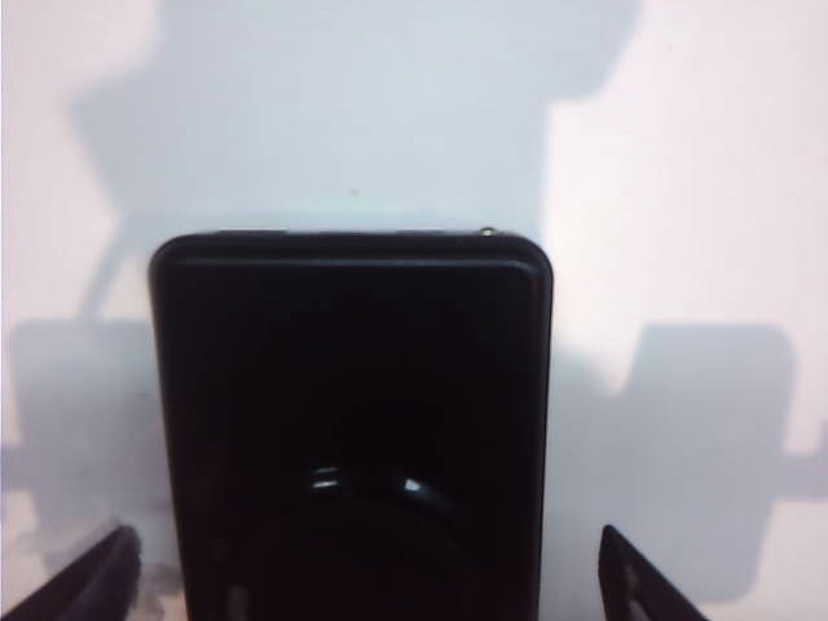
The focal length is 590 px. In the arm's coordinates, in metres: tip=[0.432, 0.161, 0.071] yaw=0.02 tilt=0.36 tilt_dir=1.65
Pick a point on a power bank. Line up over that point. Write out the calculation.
Power bank: pixel (349, 400)
Spot straight below the gripper: (374, 501)
Error right in the image ≈ -0.005 m
Error up in the image ≈ 0.019 m
Image right, in the arm's axes = (cos(yaw), sin(yaw)) = (cos(0.02), sin(0.02)) = (1.000, 0.020)
Image up, in the arm's axes = (-sin(yaw), cos(yaw)) = (-0.020, 1.000)
Move = error right × image right + error up × image up = -0.005 × (1.000, 0.020) + 0.019 × (-0.020, 1.000) = (-0.005, 0.019) m
New position = tip + move = (0.432, 0.161) + (-0.005, 0.019) = (0.427, 0.180) m
Distance to move = √((-0.005)² + 0.019²) = 0.01965 m
Lined up before moving (within 0.02 m)? 0.01965 < 0.02, so yes
